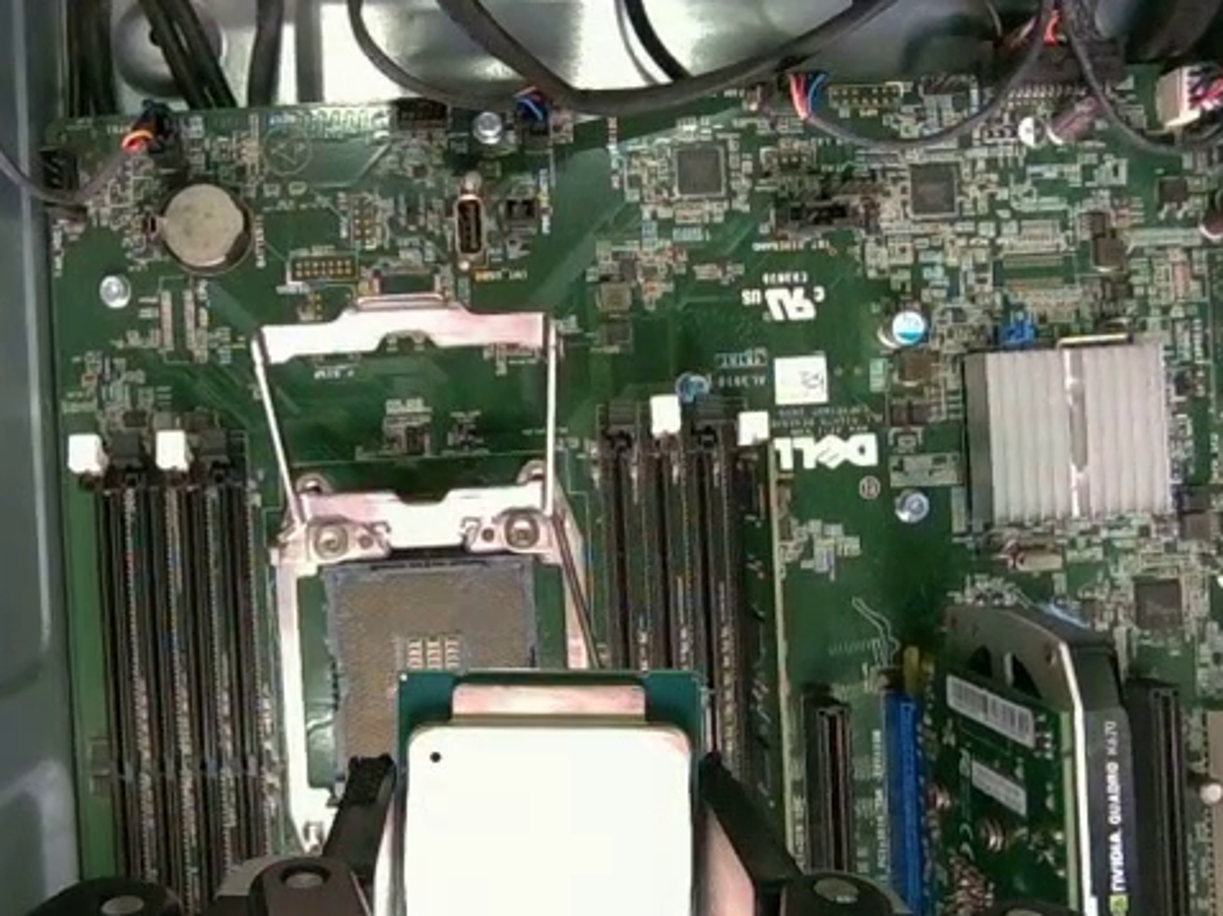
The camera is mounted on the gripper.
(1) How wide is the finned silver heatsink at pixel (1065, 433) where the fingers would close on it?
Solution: I'd estimate 5 centimetres.
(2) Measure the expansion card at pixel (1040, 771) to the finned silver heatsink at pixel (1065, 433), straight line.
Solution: Looks like 9 centimetres.
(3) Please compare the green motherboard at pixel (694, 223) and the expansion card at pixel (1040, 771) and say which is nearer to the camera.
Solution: The expansion card, I think.
